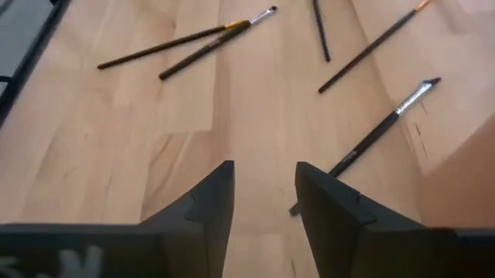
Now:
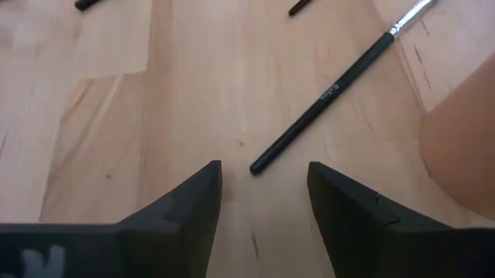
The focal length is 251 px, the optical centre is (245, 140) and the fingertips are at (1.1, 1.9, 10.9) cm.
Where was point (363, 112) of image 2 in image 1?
[374, 172]
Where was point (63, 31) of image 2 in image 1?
[149, 95]
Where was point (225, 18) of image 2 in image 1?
[270, 92]
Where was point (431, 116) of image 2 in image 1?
[427, 178]
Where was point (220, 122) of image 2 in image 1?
[266, 173]
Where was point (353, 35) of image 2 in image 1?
[367, 111]
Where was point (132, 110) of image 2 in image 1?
[201, 159]
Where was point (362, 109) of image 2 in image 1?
[373, 169]
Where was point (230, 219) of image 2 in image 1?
[274, 247]
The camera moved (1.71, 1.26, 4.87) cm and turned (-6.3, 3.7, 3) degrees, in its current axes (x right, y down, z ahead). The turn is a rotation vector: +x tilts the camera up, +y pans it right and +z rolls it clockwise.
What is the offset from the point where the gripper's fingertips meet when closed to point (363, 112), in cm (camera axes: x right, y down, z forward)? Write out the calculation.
Same point in image 1: (374, 172)
Lens distortion: small
Without the rotation = (374, 172) rotated by (6.3, -3.7, -3) degrees = (354, 138)
Parallax in y = 138 − 112 = 26 px
Pixels from centre = 138 − 140 = -2 px
Depth = (focal length × move down − pixels from centre × move ahead) / parallax = (251 × 1.26 − (-2) × 4.87) / 26 = (316.26 − (-9.74)) / 26 = 326 / 26 = 12.5 cm
Right of the camera = (x − centre x) × depth / focal length = (363 − 245) × 12.5 / 251 = 5.9 cm
Down from the camera = (y − centre y) × depth / focal length = (112 − 140) × 12.5 / 251 = -1.4 cm
Offset = (right, down, depth) − fingertips = (5.9, -1.4, 12.5) − (1.1, 1.9, 10.9) = (4.8, -3.3, 1.6) cm
Would closing now pinch that exact spot? no
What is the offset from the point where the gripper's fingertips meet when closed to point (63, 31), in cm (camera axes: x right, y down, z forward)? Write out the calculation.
Same point in image 1: (149, 95)
Lens distortion: small
Without the rotation = (149, 95) rotated by (6.3, -3.7, -3) degrees = (124, 70)
Parallax in x = 124 − 63 = 61 px
Pixels from centre = 124 − 245 = -121 px
Depth = (focal length × move right − pixels from centre × move ahead) / parallax = (251 × 1.71 − (-121) × 4.87) / 61 = (429.21 − (-589.27)) / 61 = 1018.48 / 61 = 16.7 cm
Right of the camera ≈ -12.2 cm
Down from the camera ≈ -7.4 cm
Offset = (right, down, depth) − fingertips = (-12.2, -7.4, 16.7) − (1.1, 1.9, 10.9) = (-13.3, -9.3, 5.8) cm
Would closing now pinch that exact spot? no
